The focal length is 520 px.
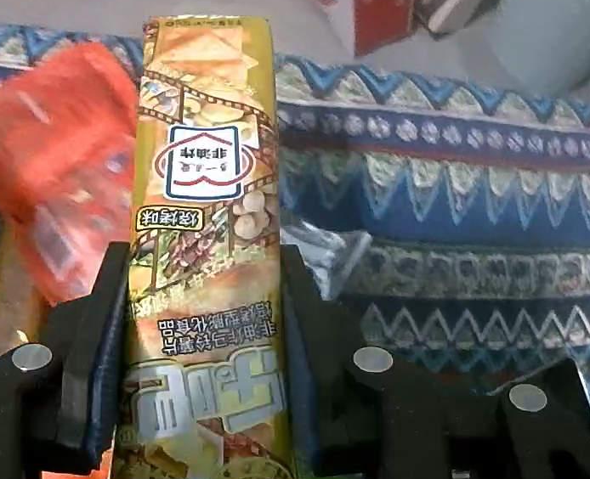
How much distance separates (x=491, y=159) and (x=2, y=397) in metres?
0.289

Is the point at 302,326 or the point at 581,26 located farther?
the point at 581,26

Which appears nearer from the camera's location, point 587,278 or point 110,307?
point 110,307

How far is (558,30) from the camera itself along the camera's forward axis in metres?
0.646

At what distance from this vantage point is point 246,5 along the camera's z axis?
78.7 cm

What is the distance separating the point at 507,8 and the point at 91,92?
0.698 metres

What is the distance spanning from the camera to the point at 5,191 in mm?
222

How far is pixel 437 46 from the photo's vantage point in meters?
0.789

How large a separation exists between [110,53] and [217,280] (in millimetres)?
235

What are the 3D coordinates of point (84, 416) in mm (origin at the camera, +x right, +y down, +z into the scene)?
(-29, 27, 70)

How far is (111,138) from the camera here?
231 mm

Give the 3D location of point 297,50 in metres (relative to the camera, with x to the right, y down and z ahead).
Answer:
(0.009, -0.288, 0.771)

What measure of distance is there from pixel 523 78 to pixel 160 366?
836 millimetres

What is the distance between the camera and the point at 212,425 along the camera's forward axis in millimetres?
91

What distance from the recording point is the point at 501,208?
0.298m

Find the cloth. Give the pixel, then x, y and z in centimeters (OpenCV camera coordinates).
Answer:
[478,175], at (10.9, -3.4, 29.7)

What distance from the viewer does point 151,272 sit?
3.99 inches

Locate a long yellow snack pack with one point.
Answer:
(207, 261)

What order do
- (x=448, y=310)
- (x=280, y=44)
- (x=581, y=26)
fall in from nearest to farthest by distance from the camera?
(x=448, y=310) → (x=581, y=26) → (x=280, y=44)
